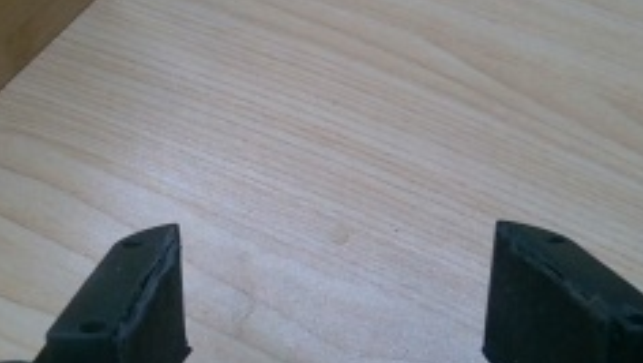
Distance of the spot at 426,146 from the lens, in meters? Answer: about 0.175 m
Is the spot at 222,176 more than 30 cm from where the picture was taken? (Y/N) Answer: N
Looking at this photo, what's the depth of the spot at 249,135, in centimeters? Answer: about 17.4 cm
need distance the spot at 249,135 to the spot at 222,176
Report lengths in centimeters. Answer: about 1.7 cm
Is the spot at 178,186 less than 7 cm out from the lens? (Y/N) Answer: N
